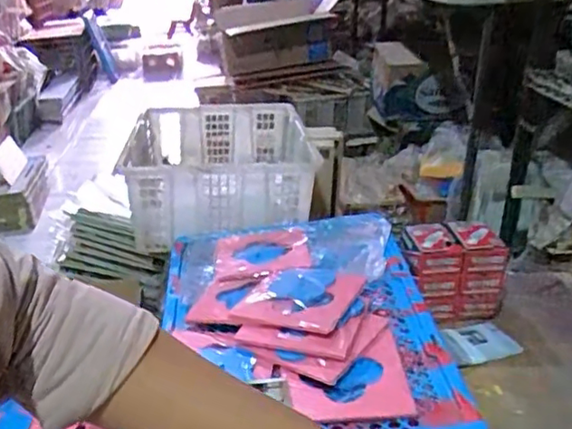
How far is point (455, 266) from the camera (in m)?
0.853
